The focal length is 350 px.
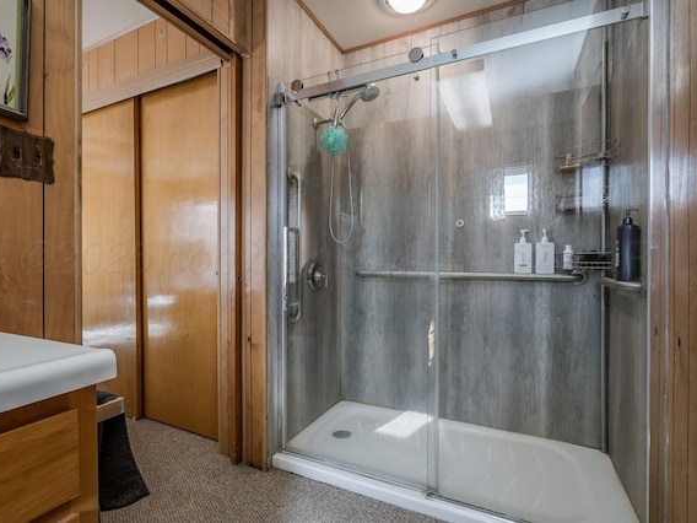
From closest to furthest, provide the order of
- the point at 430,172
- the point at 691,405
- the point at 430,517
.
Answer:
the point at 691,405 < the point at 430,517 < the point at 430,172

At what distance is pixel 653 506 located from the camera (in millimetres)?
1233

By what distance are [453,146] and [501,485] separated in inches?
68.1

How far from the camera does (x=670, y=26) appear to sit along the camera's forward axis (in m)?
1.14

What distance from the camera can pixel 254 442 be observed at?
5.63 feet

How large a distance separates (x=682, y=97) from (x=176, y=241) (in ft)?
7.55

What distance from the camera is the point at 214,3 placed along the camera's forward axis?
1.49 metres

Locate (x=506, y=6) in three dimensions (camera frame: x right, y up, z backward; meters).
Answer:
(0.88, 1.43, -1.98)

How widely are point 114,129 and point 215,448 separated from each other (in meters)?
2.08

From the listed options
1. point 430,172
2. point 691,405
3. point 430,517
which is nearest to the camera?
point 691,405

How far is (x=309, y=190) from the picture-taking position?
201 cm

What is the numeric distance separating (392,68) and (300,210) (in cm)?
85

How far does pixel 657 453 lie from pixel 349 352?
1.51 m

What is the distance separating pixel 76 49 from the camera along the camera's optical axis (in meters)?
0.99

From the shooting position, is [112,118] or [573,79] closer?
[573,79]

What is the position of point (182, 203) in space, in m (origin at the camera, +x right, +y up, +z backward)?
(-1.00, 0.35, -2.06)

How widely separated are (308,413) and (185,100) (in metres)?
1.98

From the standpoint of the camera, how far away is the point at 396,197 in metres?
2.19

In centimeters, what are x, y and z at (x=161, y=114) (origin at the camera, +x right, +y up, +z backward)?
(-116, 90, -210)

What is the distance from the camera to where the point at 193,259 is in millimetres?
2041

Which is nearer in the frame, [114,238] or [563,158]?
[563,158]

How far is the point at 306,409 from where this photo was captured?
6.58 feet
